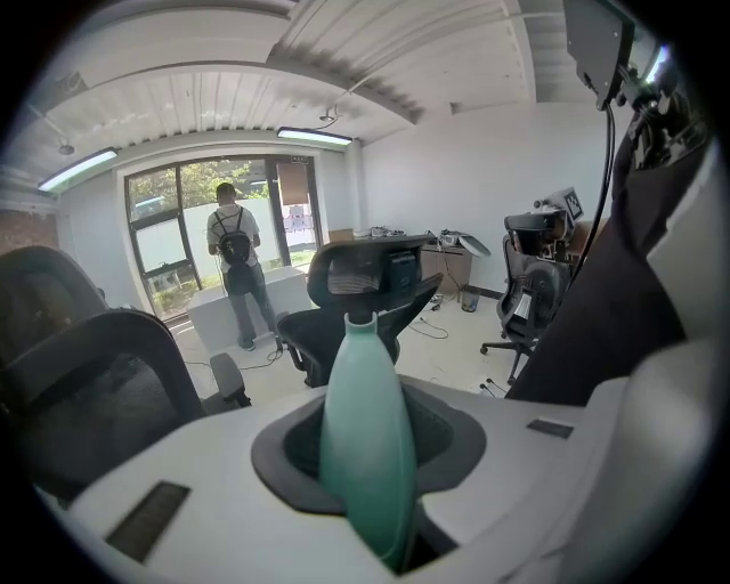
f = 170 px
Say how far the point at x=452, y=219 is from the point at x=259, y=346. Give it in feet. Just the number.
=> 15.8
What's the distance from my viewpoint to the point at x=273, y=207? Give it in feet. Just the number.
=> 14.7
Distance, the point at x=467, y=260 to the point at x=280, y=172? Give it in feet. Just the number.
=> 18.6
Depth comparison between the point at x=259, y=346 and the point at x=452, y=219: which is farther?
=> point at x=452, y=219
